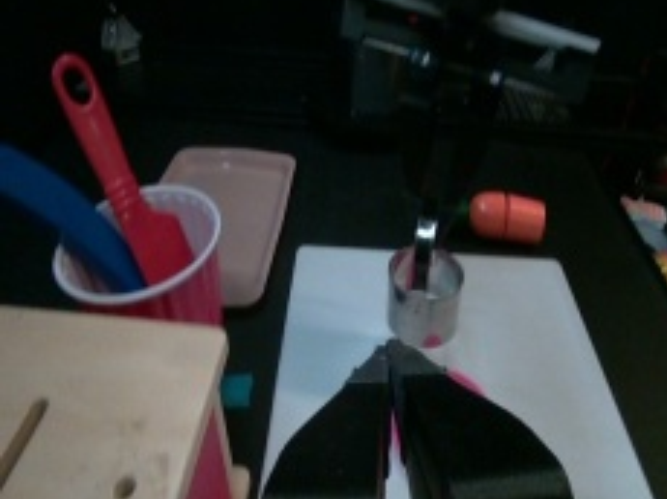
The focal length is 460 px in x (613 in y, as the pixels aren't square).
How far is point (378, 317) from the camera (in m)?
0.402
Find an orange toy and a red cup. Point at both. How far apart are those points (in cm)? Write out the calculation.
Orange toy: pixel (508, 213), depth: about 45.8 cm
Red cup: pixel (189, 300), depth: about 26.8 cm
Difference across the image: about 25.5 cm
Depth difference = 45.8 - 26.8 = 19.0 cm
Total distance = sqrt(difference across the image^2 + depth difference^2) = sqrt(25.5^2 + 19.0^2) = 31.8 cm
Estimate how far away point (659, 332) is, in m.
0.406
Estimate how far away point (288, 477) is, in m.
0.077
